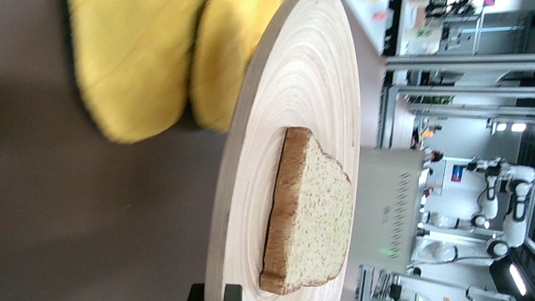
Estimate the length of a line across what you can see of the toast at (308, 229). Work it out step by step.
True span ~ 10.7 cm
Edge pixels: (299, 289), (322, 150)
Apparent span = sqrt((322 - 299)**2 + (289 - 150)**2) = 141 px
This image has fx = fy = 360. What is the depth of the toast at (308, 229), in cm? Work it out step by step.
Distance = focal length * true span / apparent span = 360 * 10.7 / 141 = 27.3 cm
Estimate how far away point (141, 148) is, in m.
0.24
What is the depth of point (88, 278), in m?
0.22
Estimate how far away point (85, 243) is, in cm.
21.3
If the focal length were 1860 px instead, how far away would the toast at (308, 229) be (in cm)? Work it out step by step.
Distance = focal length * true span / apparent span = 1860 * 10.7 / 141 = 141.1 cm
